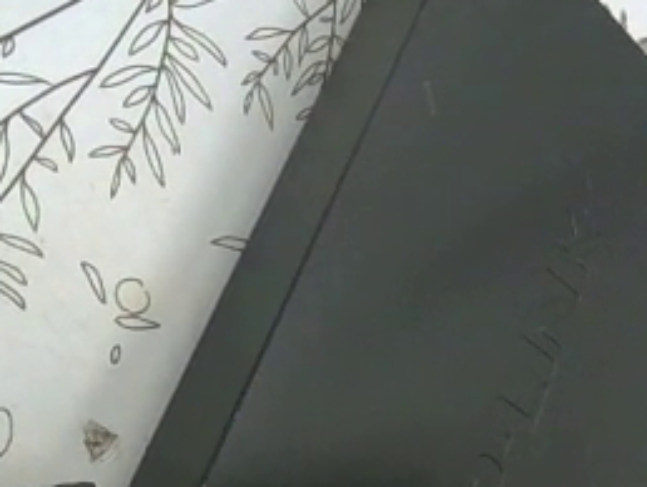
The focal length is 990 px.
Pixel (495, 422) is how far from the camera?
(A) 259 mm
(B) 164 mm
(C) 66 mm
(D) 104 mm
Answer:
(B) 164 mm
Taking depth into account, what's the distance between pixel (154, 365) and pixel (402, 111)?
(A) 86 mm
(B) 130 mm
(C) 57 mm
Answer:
(C) 57 mm
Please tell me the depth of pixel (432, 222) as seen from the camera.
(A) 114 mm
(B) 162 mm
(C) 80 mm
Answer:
(B) 162 mm
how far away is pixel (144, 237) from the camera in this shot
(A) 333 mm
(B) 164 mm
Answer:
(B) 164 mm
